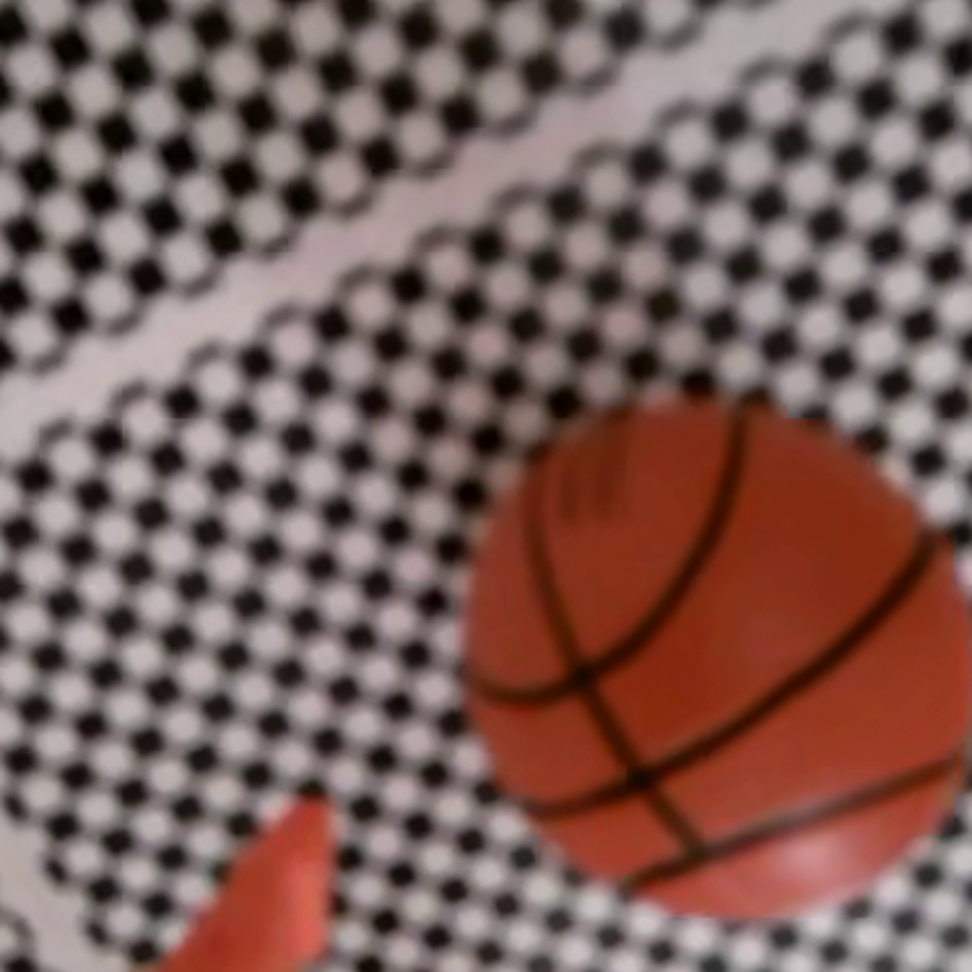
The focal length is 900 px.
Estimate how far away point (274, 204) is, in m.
0.129
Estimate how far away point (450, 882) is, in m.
0.153
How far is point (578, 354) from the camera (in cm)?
13.9
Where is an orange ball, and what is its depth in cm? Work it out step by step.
Position in the image: (723, 653)
Edges: (707, 916), (736, 405)
Size in pixels = √((736 − 707)² + (916 − 405)²) = 512 px
Real size ≈ 5.1 cm
Distance from the camera = focal length × real size / size in pixels = 900 × 5.1 / 512 = 9.0 cm
